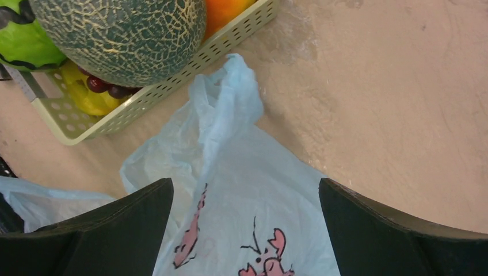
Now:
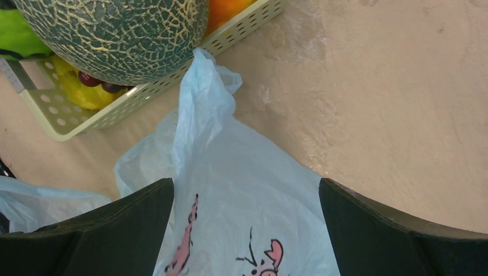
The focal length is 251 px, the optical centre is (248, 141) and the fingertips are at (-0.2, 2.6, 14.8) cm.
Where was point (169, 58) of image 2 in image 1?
[172, 59]
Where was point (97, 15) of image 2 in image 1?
[109, 20]
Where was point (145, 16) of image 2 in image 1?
[151, 20]
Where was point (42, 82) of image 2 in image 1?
[52, 92]
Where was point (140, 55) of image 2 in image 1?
[147, 55]
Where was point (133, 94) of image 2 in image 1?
[138, 97]
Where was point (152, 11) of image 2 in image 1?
[157, 15]
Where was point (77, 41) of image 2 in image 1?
[91, 44]
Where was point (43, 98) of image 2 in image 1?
[53, 105]
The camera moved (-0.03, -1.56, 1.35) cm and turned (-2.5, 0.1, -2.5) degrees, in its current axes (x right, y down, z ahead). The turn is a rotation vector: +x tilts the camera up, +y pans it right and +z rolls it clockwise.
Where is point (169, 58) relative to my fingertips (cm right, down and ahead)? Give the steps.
In image 1: (172, 59)
Lens distortion: small
Corrected for the turn = (172, 59) rotated by (2.5, -0.1, 2.5) degrees = (174, 43)
Shift in y = 43 − 58 = -15 px
Pixels from centre = 43 − 141 = -98 px
Depth = (focal length × move down − pixels from centre × move ahead) / shift = (251 × (-1.56) − (-98) × 1.35) / (-15) = (-391.56 − (-132.3)) / (-15) = -259.26 / (-15) = 17.3 cm
Right of the camera = (x − centre x) × depth / focal length = (169 − 248) × 17.3 / 251 = -5.4 cm
Down from the camera = (y − centre y) × depth / focal length = (58 − 141) × 17.3 / 251 = -5.7 cm
Offset = (right, down, depth) − fingertips = (-5.4, -5.7, 17.3) − (-0.2, 2.6, 14.8) = (-5.2, -8.3, 2.5) cm
Between the fingers? no
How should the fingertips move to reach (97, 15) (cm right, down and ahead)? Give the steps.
In image 1: (109, 20)
Lens distortion: small
Corrected for the turn = (109, 20) rotated by (2.5, -0.1, 2.5) degrees = (111, 0)
Shift in y = 0 − 15 = -15 px
Pixels from centre = 0 − 141 = -141 px
Depth = (focal length × move down − pixels from centre × move ahead) / shift = (251 × (-1.56) − (-141) × 1.35) / (-15) = (-391.56 − (-190.35)) / (-15) = -201.21 / (-15) = 13.4 cm
Right of the camera ≈ -8.2 cm
Down from the camera ≈ -6.8 cm
Offset = (right, down, depth) − fingertips = (-8.2, -6.8, 13.4) − (-0.2, 2.6, 14.8) = (-8.0, -9.4, -1.4) cm
Between the fingers? no
